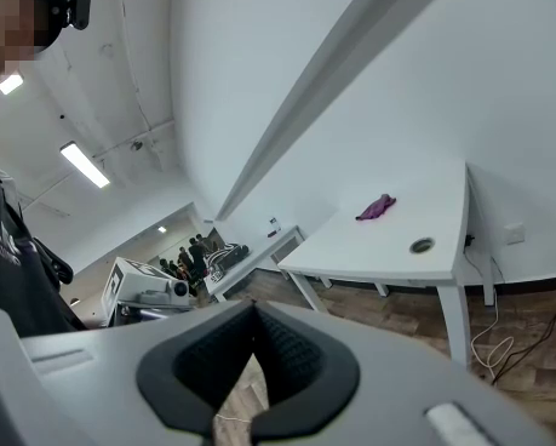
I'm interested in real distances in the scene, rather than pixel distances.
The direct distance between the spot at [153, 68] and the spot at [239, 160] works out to 1584 mm.
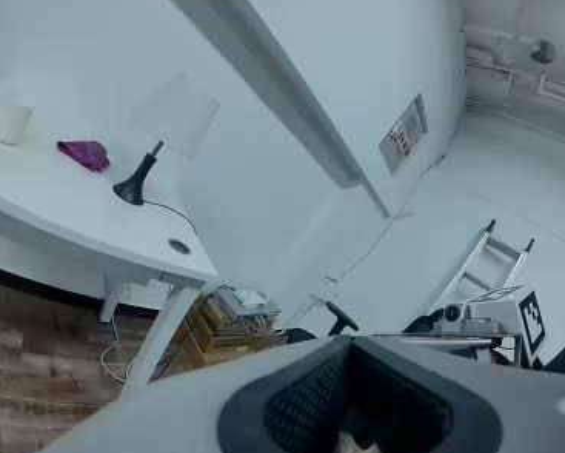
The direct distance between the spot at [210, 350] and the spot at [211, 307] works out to 225 mm.
